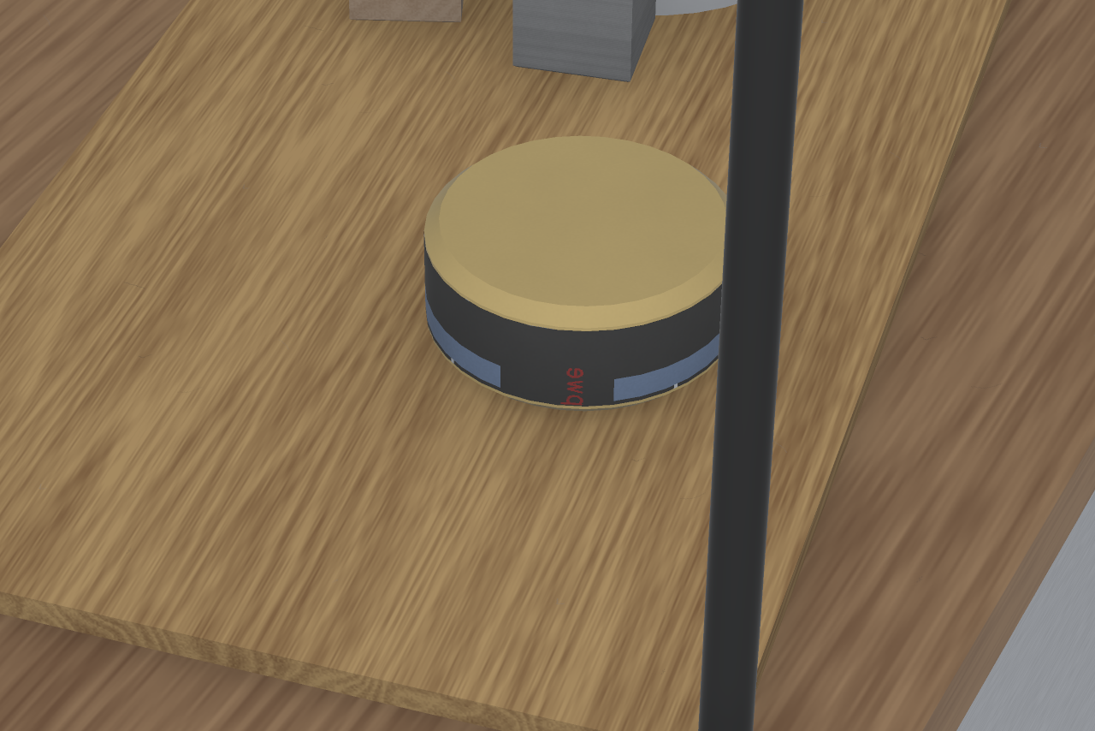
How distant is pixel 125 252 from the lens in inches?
33.78

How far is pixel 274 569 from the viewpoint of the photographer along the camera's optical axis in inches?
29.78

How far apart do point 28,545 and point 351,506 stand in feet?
0.27

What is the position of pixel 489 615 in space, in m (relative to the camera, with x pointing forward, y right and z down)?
(0.744, -0.014, 0.061)

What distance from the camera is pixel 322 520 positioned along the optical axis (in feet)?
2.53

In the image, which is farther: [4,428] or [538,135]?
[538,135]

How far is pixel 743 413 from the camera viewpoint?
63.4 centimetres

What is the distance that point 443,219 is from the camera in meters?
0.81

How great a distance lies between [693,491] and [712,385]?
0.04 metres

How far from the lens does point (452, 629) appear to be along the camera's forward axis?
2.429 ft

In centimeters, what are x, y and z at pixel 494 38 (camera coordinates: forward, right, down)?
(94.6, -1.7, -10.2)

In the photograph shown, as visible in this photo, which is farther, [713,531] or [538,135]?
[538,135]

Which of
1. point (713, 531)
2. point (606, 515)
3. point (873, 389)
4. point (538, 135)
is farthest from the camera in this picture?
point (538, 135)

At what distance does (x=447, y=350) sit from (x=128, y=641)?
0.12 m

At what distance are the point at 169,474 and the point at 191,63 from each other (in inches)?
7.56

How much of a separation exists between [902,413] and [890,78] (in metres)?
0.15

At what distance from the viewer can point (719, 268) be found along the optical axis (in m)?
0.80

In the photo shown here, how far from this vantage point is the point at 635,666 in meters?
0.73

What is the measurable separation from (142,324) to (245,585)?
4.32 inches

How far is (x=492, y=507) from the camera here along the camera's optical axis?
775 millimetres

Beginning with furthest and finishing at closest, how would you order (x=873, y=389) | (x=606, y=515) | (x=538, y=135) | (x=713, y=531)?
1. (x=538, y=135)
2. (x=873, y=389)
3. (x=606, y=515)
4. (x=713, y=531)

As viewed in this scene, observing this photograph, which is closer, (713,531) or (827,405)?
(713,531)

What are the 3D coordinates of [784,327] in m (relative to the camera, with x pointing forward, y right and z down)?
(0.834, 0.065, -0.010)
